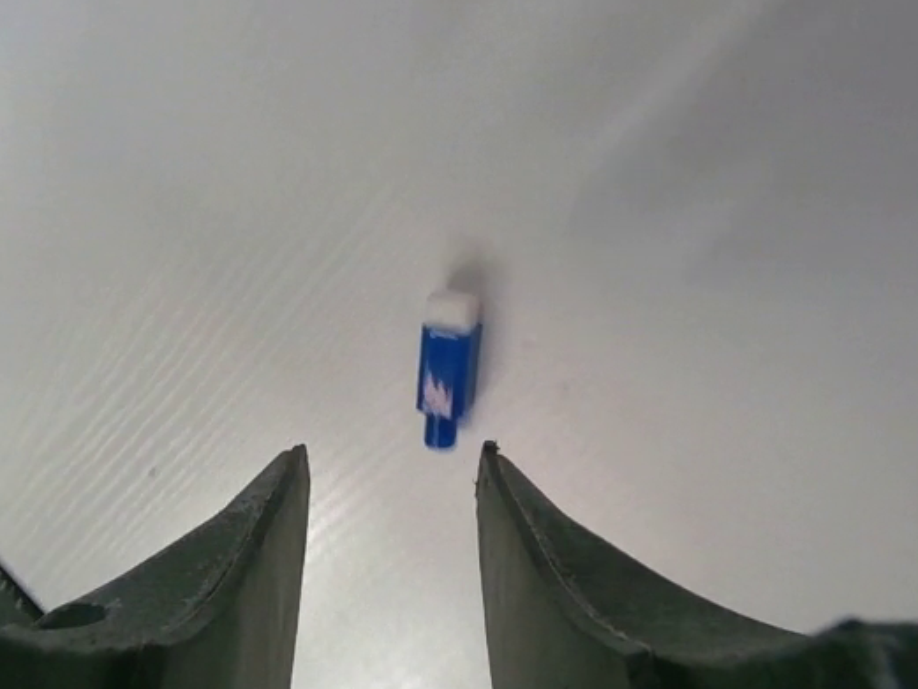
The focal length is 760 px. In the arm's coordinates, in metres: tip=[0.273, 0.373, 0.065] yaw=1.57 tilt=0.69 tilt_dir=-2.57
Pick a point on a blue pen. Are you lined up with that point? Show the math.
Blue pen: at (453, 314)
Where the gripper would land if it went straight down: (475, 387)
Gap right in the picture ≈ -0.005 m
Gap up in the picture ≈ 0.019 m
Picture right, in the arm's axes = (cos(yaw), sin(yaw)) = (cos(1.57), sin(1.57)) = (0.001, 1.000)
Picture up, in the arm's axes = (-sin(yaw), cos(yaw)) = (-1.000, 0.001)
Move = gap right * picture right + gap up * picture up = -0.005 * (0.001, 1.000) + 0.019 * (-1.000, 0.001) = (-0.019, -0.005) m
Target = tip + move = (0.273, 0.373) + (-0.019, -0.005) = (0.254, 0.368) m
Distance to move = sqrt((-0.019)^2 + (-0.005)^2) = 0.01965 m
Lined up (within 0.02 m)? 0.01965 < 0.02, so yes
